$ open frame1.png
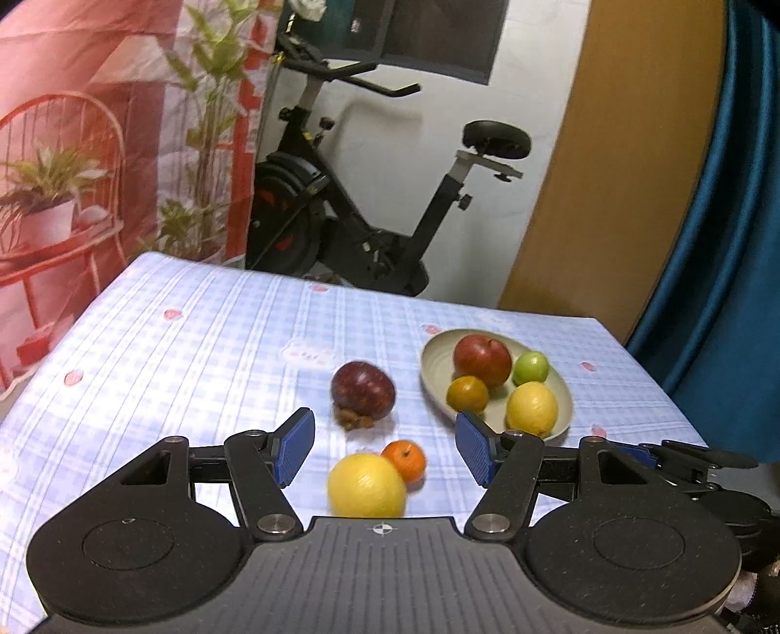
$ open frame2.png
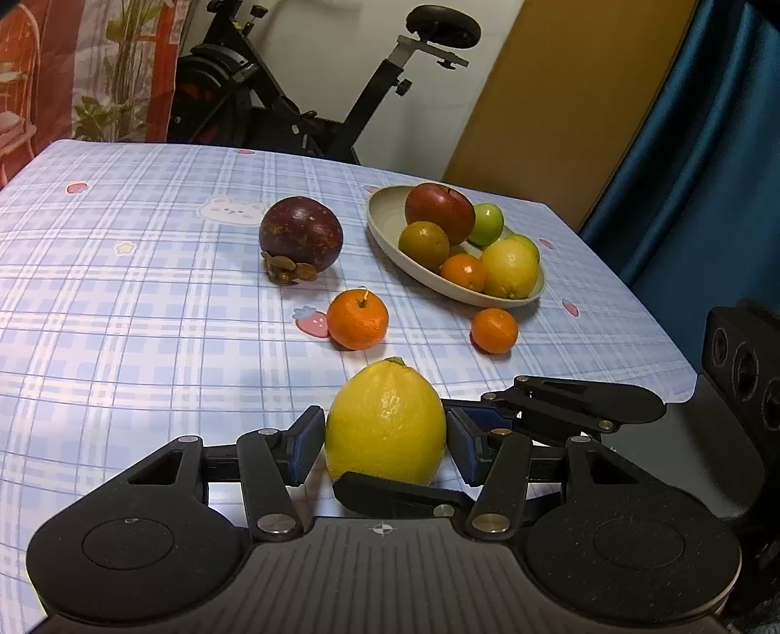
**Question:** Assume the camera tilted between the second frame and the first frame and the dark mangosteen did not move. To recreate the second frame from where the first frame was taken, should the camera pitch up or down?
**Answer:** down

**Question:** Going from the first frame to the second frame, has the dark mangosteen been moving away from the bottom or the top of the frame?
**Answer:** the bottom

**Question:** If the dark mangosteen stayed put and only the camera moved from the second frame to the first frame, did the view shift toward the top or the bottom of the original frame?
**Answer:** the top

